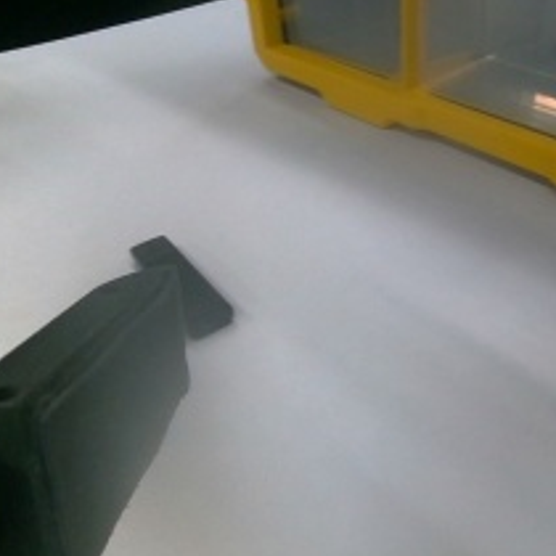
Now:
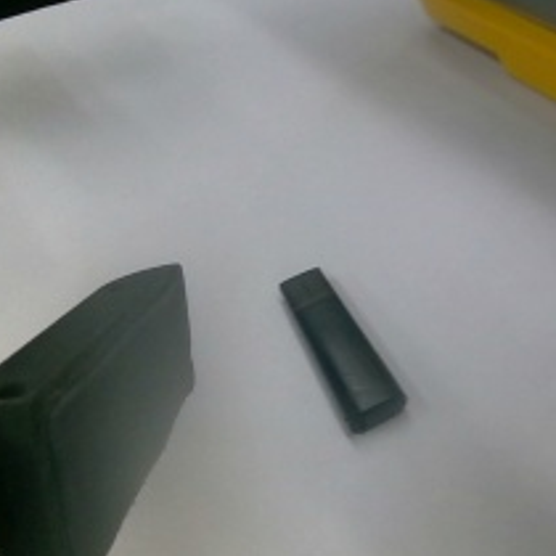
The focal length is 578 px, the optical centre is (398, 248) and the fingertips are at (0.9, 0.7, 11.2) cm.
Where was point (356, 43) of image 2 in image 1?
[203, 90]
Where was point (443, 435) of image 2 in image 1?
[264, 334]
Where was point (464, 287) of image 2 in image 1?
[287, 242]
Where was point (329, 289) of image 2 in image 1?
[173, 248]
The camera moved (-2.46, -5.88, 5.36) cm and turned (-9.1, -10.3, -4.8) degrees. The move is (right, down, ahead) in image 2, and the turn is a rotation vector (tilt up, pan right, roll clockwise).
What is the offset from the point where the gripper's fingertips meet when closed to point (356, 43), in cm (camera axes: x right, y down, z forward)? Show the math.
In image 1: (203, 90)
Lens distortion: small
With the camera's turn undone = (203, 90) rotated by (9.1, 10.3, 4.8) degrees = (323, -17)
Shift in y = -17 - 43 = -60 px
Pixels from centre = -17 - 248 = -265 px
Depth = (focal length * move down - pixels from centre * move ahead) / shift = (578 * (-5.88) - (-265) * 5.36) / (-60) = (-3398.64 - (-1420.4)) / (-60) = -1978.24 / (-60) = 33.0 cm
Right of the camera = (x - centre x) * depth / focal length = (356 - 398) * 33.0 / 578 = -2.4 cm
Down from the camera = (y - centre y) * depth / focal length = (43 - 248) * 33.0 / 578 = -11.7 cm
Offset = (right, down, depth) - fingertips = (-2.4, -11.7, 33.0) - (0.9, 0.7, 11.2) = (-3.3, -12.4, 21.8) cm
Between the fingers? no
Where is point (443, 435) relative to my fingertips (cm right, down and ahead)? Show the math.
In image 1: (264, 334)
Lens distortion: small
With the camera's turn undone = (264, 334) rotated by (9.1, 10.3, 4.8) degrees = (368, 234)
Shift in y = 234 - 435 = -201 px
Pixels from centre = 234 - 248 = -14 px
Depth = (focal length * move down - pixels from centre * move ahead) / shift = (578 * (-5.88) - (-14) * 5.36) / (-201) = (-3398.64 - (-75.04)) / (-201) = -3323.6 / (-201) = 16.5 cm
Right of the camera = (x - centre x) * depth / focal length = (443 - 398) * 16.5 / 578 = 1.3 cm
Down from the camera = (y - centre y) * depth / focal length = (435 - 248) * 16.5 / 578 = 5.3 cm
Offset = (right, down, depth) - fingertips = (1.3, 5.3, 16.5) - (0.9, 0.7, 11.2) = (0.4, 4.6, 5.3) cm
Between the fingers? no
